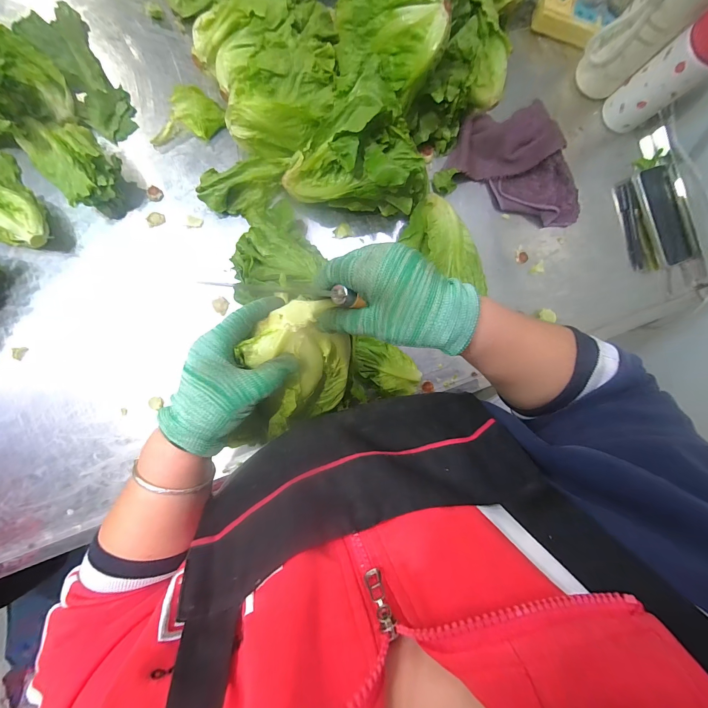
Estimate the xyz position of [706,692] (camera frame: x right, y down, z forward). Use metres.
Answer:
(0.129, 0.123, 0.115)

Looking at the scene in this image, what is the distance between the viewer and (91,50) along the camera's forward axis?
423 mm

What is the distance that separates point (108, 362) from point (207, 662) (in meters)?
0.41

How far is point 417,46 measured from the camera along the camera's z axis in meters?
0.34

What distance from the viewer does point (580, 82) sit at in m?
0.51

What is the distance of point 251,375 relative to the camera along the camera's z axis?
0.24 metres

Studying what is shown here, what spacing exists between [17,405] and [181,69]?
51.3 centimetres

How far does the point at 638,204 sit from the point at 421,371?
1.487 ft

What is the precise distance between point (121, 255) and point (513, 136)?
1.879 feet

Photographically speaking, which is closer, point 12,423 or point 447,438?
point 447,438

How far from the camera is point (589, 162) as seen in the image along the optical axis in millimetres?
530

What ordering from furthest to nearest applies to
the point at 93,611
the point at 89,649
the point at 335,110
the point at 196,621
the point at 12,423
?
the point at 12,423 > the point at 335,110 > the point at 93,611 > the point at 89,649 > the point at 196,621

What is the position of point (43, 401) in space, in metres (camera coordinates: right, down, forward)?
(-0.416, 0.063, 0.424)

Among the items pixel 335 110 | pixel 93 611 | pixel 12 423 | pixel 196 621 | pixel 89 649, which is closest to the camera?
pixel 196 621

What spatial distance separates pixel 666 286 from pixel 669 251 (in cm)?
6.3

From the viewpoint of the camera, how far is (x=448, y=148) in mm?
484

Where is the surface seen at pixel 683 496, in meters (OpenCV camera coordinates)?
(0.168, 0.072, 0.161)

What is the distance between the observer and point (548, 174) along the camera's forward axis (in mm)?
480

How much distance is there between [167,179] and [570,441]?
1.840ft

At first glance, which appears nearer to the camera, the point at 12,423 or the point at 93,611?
the point at 93,611

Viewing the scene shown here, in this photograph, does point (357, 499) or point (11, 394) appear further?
point (11, 394)

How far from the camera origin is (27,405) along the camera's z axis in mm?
421

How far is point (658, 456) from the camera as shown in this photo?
0.652 feet
